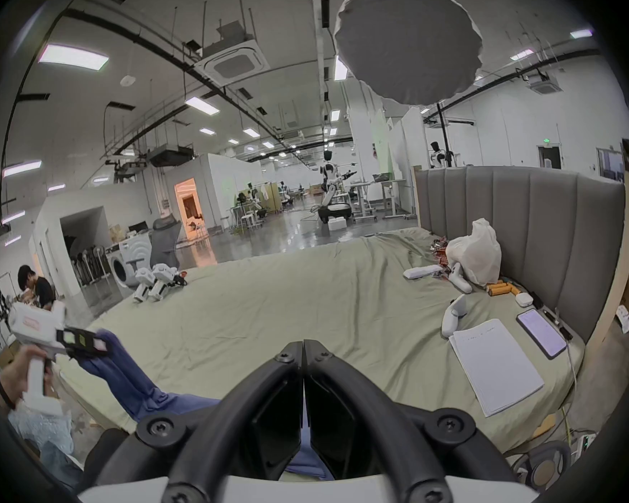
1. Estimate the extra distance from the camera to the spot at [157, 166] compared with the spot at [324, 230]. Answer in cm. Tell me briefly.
Estimated 159 cm.
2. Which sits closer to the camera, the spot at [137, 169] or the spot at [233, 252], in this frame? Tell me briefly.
Looks like the spot at [233, 252].
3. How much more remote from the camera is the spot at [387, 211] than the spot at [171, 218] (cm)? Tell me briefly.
Just about 227 cm.
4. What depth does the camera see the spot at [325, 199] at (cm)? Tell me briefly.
It's about 427 cm away.
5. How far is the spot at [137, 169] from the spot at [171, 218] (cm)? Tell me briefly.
That's roughly 633 cm.
